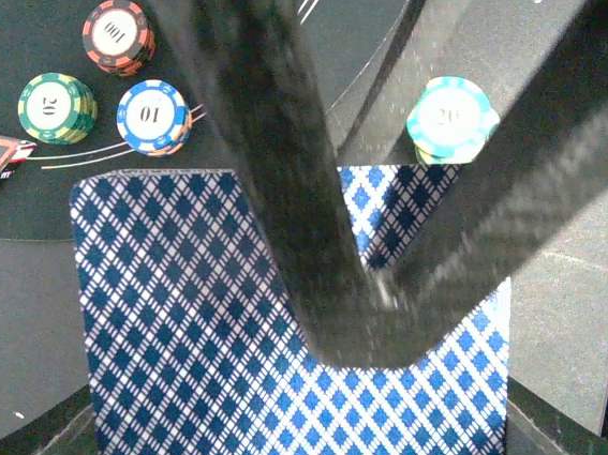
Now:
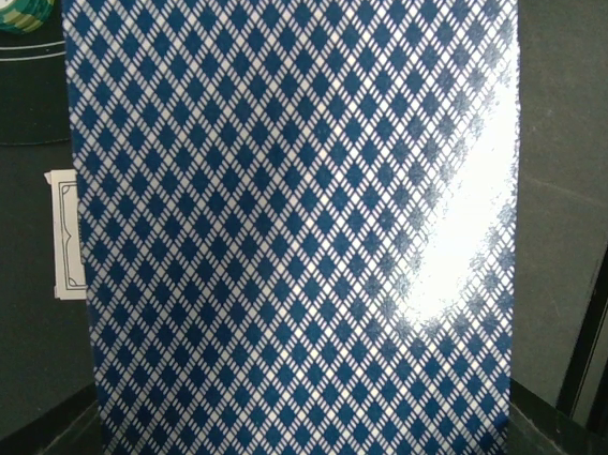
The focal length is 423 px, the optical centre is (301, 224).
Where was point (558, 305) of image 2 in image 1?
[579, 372]
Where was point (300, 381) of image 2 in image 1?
moved
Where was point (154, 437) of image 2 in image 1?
moved
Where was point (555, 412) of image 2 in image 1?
on the gripper
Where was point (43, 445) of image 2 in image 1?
on the gripper
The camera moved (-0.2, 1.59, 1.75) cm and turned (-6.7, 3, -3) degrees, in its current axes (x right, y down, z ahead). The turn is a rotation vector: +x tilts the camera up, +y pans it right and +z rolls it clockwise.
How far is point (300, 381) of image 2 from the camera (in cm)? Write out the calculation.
Same point in image 1: it moved, so can't triangulate
Estimated depth ≈ 6.6 cm
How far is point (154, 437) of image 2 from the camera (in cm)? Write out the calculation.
Same point in image 1: it moved, so can't triangulate
Estimated depth ≈ 6.7 cm
